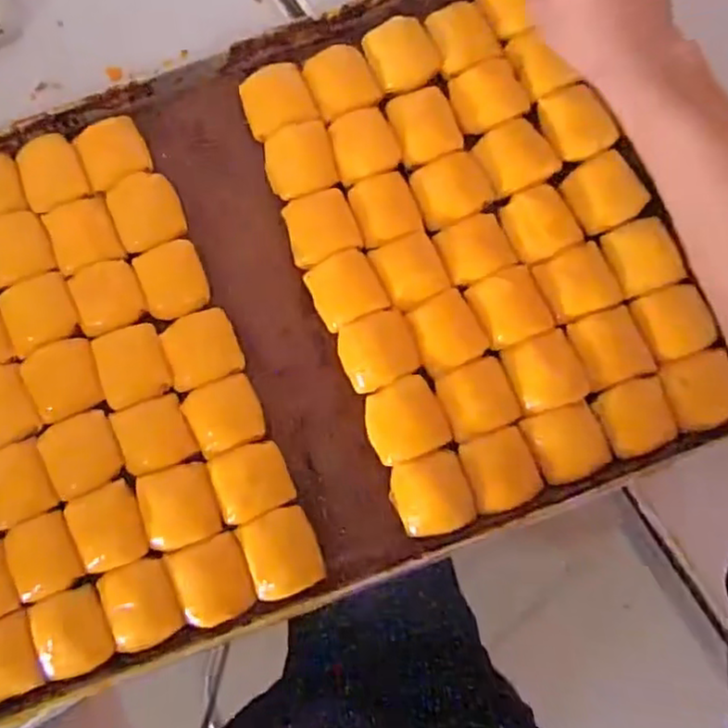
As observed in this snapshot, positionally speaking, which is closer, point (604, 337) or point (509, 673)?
point (604, 337)

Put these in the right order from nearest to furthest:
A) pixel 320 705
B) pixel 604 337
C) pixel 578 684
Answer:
pixel 604 337 < pixel 320 705 < pixel 578 684

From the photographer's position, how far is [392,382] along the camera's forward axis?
0.474 metres

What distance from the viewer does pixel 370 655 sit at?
23.03 inches

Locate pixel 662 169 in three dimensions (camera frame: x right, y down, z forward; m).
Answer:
(0.171, -0.116, 0.417)

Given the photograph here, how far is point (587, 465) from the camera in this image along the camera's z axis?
19.18 inches

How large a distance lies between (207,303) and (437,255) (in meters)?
0.173

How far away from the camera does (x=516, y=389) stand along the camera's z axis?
0.490m

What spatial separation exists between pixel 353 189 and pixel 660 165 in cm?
19.6

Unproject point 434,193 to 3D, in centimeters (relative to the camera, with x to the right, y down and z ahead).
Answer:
(4.9, -12.8, 50.0)

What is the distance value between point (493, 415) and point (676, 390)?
0.128 m

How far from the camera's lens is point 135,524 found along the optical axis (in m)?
0.444

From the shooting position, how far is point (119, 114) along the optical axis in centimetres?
47.3

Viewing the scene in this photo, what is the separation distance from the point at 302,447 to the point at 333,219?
0.170 m

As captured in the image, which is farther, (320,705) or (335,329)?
(320,705)

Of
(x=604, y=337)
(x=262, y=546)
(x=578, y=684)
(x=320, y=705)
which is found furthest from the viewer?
(x=578, y=684)

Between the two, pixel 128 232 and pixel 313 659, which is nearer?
pixel 128 232

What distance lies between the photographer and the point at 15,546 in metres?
0.428

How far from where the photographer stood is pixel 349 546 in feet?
1.536

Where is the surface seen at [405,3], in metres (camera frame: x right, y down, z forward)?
(0.029, -0.280, 0.508)

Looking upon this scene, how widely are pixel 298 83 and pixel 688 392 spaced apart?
0.356m

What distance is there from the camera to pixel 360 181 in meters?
0.492

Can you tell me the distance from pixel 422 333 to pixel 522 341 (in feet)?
0.232
